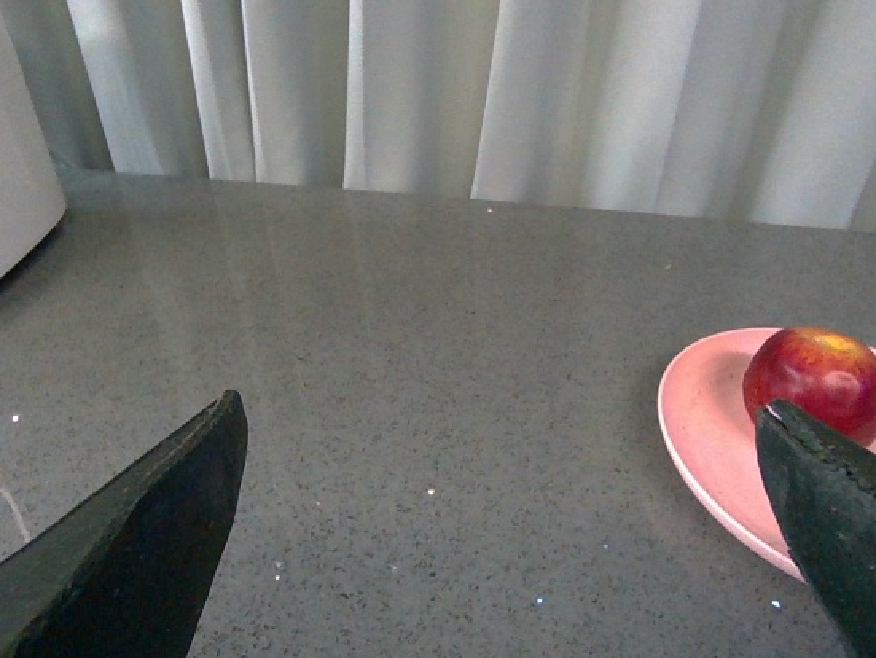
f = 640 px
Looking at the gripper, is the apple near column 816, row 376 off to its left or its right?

right

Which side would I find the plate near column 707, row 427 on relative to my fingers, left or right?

right

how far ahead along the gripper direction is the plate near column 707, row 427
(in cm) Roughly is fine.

24 centimetres

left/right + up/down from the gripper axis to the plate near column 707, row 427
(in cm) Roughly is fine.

right 17 centimetres, down 23 centimetres

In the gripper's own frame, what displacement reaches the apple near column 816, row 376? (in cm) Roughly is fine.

right 22 centimetres, down 17 centimetres, forward 22 centimetres

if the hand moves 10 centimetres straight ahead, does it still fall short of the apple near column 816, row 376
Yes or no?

yes

